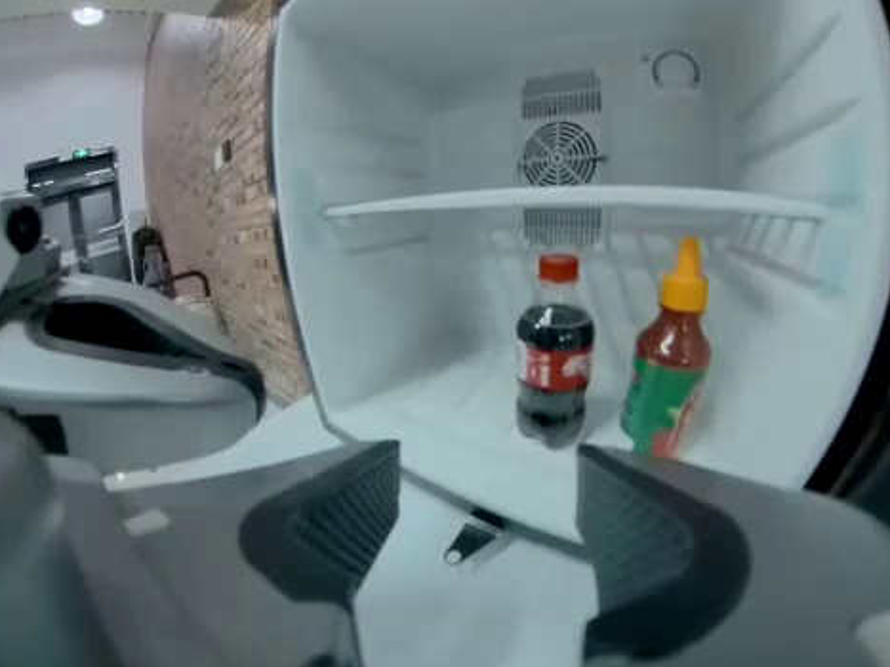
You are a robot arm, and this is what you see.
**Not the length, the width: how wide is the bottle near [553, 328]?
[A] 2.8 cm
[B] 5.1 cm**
[B] 5.1 cm

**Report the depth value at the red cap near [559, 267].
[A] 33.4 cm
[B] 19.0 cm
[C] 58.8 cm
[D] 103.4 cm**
[B] 19.0 cm

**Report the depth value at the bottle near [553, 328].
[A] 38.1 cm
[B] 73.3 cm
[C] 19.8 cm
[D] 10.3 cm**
[C] 19.8 cm

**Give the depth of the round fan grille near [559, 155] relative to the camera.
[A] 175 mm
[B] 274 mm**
[B] 274 mm

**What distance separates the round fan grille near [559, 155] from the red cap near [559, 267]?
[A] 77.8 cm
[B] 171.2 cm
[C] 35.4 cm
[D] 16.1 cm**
[D] 16.1 cm

